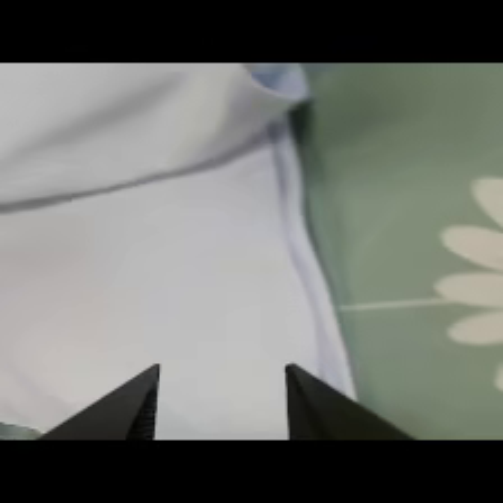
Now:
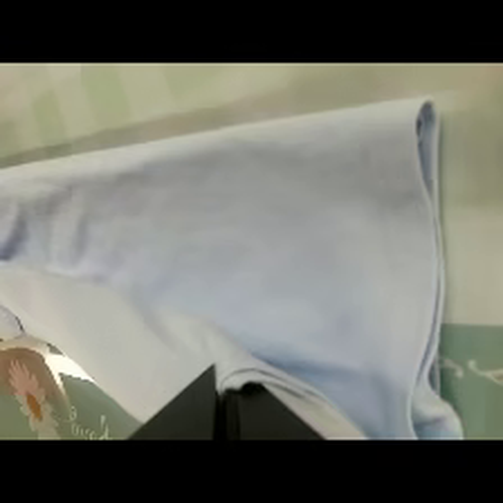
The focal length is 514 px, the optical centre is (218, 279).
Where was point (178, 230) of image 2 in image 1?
out of view
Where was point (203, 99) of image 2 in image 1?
out of view
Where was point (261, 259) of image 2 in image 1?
out of view
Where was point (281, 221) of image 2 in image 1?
out of view
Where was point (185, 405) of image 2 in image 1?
on the gripper
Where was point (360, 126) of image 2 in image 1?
out of view
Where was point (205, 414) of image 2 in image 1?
on the gripper
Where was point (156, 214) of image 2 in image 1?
out of view
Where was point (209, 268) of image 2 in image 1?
out of view
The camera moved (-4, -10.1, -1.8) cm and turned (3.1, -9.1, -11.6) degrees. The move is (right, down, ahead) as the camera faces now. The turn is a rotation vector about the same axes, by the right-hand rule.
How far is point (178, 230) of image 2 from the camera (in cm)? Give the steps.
In image 1: out of view, so can't triangulate
Depth ≈ 29.1 cm
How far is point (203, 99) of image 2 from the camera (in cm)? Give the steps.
In image 1: out of view, so can't triangulate
Depth ≈ 26.1 cm
